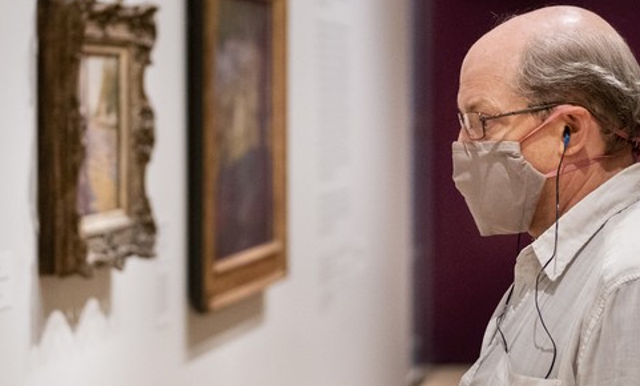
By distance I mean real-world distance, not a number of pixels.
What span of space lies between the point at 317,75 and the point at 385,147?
1.30 meters

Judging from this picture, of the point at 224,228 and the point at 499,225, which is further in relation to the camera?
the point at 224,228

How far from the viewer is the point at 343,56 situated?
618 centimetres

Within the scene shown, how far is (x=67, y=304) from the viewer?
11.7 ft

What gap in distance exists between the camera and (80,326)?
3.63 meters

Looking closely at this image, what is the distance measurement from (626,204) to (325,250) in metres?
3.60

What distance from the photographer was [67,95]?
3.40 meters

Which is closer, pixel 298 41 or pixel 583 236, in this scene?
pixel 583 236

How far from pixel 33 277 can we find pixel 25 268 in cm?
6

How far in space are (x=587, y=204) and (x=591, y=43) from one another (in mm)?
269

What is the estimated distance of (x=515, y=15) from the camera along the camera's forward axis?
2.55 meters

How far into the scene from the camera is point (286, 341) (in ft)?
17.7

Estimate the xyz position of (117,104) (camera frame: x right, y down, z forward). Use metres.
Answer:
(-0.55, -0.24, 3.76)

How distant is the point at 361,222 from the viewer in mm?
6551

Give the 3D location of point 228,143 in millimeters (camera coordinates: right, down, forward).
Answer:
(-305, -166, 4605)

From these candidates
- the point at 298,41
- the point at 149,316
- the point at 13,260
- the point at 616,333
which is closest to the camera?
the point at 616,333

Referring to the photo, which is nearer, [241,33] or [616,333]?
[616,333]

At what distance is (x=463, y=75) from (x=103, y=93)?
147cm

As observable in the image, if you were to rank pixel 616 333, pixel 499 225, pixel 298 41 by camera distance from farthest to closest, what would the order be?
pixel 298 41
pixel 499 225
pixel 616 333

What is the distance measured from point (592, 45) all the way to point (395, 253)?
4992 mm

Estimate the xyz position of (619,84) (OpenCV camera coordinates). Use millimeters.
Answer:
(497, -181, 2339)

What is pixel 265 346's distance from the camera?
16.9 ft

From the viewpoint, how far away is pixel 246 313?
16.2 feet
